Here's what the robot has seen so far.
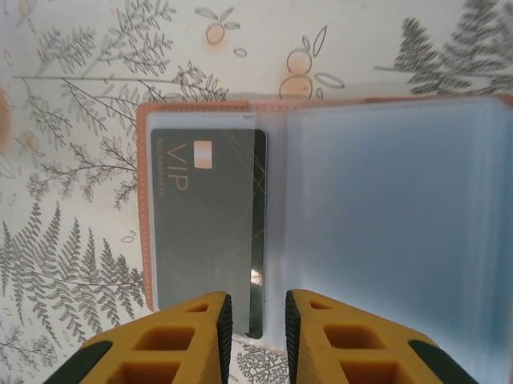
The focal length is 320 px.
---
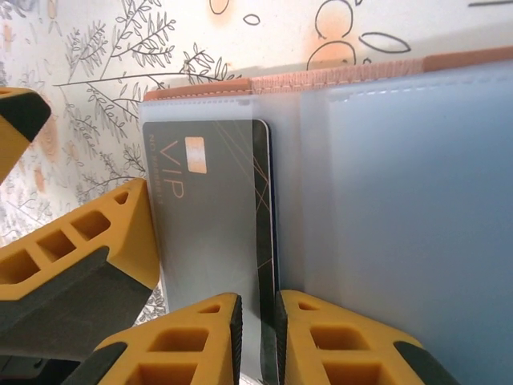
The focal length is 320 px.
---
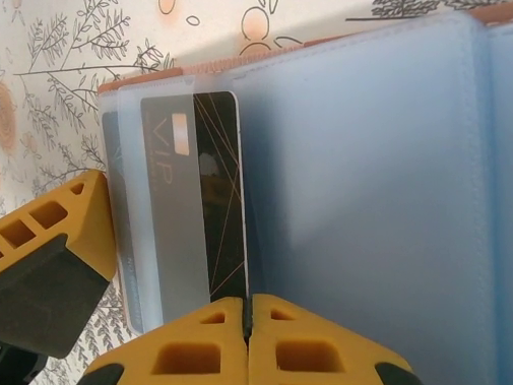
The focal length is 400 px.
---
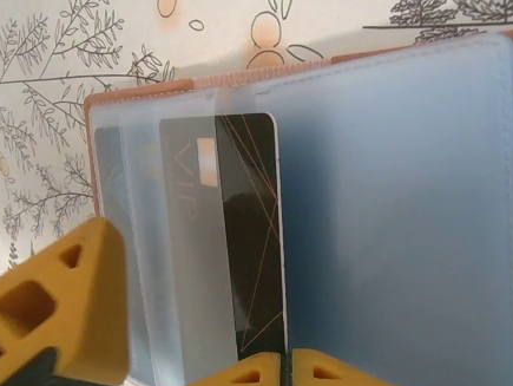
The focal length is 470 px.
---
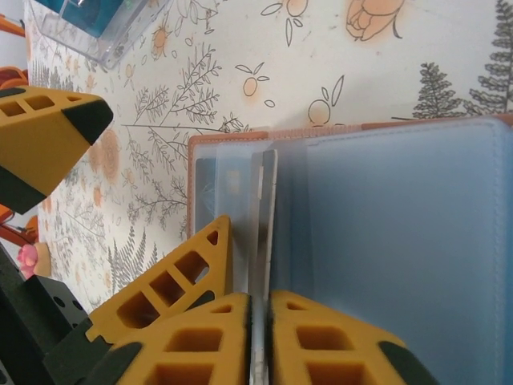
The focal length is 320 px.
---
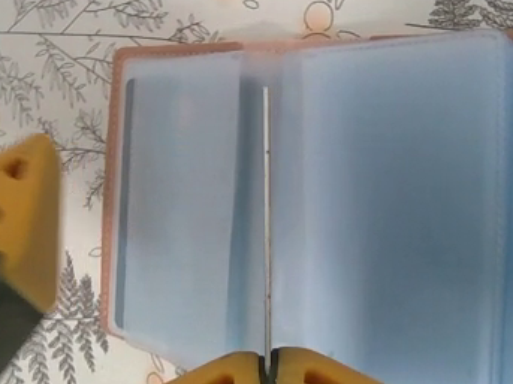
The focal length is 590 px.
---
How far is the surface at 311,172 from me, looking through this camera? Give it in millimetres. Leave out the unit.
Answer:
158
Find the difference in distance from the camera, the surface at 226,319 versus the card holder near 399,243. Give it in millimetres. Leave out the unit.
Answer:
36
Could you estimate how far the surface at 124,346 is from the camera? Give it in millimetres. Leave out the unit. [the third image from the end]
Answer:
116
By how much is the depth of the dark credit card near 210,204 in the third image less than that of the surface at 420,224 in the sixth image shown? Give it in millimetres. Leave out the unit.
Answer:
43
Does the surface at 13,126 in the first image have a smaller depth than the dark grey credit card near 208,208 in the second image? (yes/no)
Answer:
no
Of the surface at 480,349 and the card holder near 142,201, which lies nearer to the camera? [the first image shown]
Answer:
surface at 480,349
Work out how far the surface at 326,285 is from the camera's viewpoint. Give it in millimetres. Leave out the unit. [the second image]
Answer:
79
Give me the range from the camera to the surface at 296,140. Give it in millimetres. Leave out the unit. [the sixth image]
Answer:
161
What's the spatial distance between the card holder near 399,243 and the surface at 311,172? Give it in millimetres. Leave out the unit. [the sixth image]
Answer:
31
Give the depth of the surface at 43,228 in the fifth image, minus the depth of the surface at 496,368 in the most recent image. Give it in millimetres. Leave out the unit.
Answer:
400
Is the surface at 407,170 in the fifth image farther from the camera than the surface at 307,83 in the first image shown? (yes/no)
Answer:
no
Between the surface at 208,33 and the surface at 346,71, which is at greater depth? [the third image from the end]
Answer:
surface at 208,33
